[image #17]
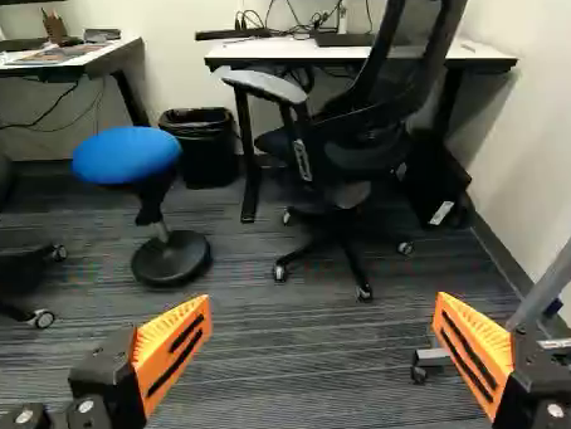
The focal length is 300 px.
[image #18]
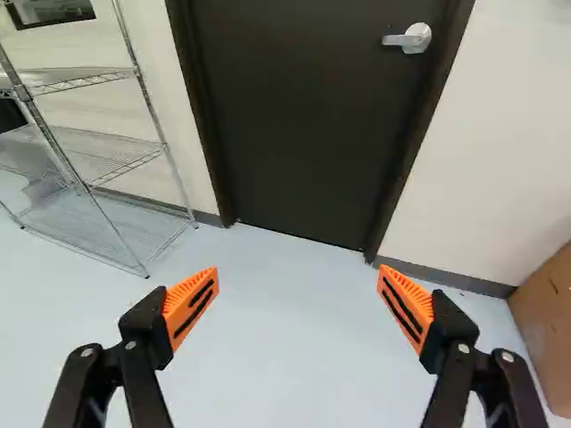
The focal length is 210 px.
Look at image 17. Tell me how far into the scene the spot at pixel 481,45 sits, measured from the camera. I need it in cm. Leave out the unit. 134
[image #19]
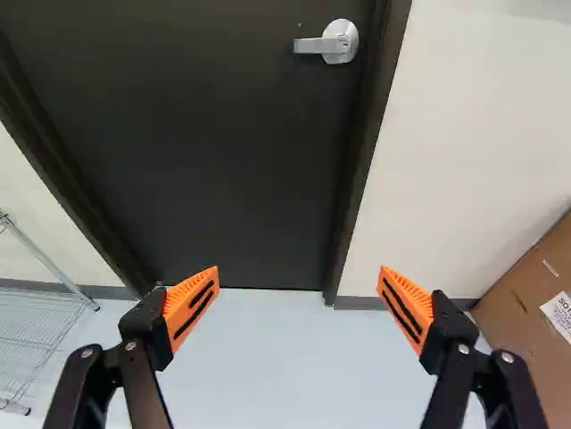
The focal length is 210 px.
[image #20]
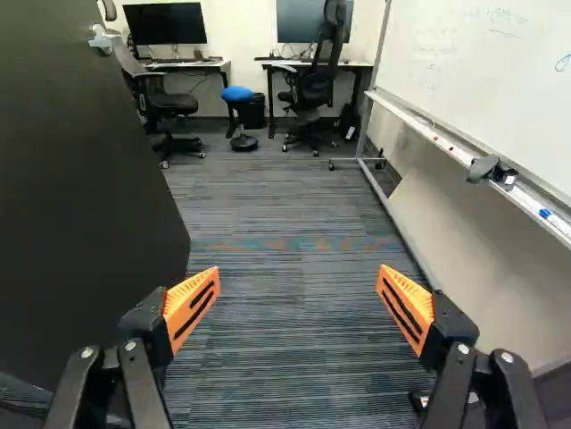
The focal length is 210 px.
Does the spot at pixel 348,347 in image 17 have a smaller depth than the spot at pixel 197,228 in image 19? No
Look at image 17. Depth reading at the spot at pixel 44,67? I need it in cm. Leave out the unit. 116
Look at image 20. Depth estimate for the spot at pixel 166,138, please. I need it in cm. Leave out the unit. 225
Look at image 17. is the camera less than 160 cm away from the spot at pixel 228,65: Yes
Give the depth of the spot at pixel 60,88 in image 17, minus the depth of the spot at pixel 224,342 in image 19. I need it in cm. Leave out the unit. 90
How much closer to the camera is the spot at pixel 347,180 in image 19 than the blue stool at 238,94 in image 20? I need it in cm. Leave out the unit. 138
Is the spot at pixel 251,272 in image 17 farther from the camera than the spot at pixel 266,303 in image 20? Yes
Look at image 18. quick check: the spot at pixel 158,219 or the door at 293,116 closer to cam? door at 293,116
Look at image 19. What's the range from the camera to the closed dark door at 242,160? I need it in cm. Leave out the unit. 66
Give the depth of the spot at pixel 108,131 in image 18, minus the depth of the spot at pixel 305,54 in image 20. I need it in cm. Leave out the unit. -138
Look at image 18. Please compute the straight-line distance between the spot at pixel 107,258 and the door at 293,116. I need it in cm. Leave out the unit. 127
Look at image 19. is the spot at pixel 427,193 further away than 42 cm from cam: Yes
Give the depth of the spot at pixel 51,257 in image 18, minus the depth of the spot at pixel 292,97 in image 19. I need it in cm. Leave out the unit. 65
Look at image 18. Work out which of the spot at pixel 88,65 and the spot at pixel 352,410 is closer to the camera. spot at pixel 352,410
